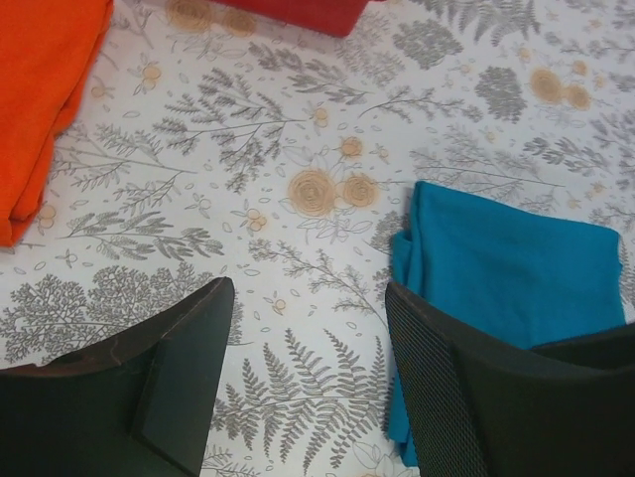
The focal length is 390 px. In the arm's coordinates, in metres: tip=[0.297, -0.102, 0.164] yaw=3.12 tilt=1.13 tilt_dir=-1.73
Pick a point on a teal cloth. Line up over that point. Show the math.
Teal cloth: pixel (530, 278)
Going straight down, the gripper lands at: (253, 310)
Error right in the picture ≈ 0.231 m
Error up in the picture ≈ 0.030 m
Picture right, in the arm's axes = (cos(yaw), sin(yaw)) = (cos(3.12), sin(3.12)) = (-1.000, 0.022)
Picture up, in the arm's axes = (-sin(yaw), cos(yaw)) = (-0.022, -1.000)
Move = error right × picture right + error up × picture up = 0.231 × (-1.000, 0.022) + 0.030 × (-0.022, -1.000) = (-0.232, -0.025) m
New position = tip + move = (0.297, -0.102) + (-0.232, -0.025) = (0.065, -0.127) m
Distance to move = √((-0.232)² + (-0.025)²) = 0.233 m
Lined up before moving (within 0.02 m)? 0.233 ≥ 0.02, so no
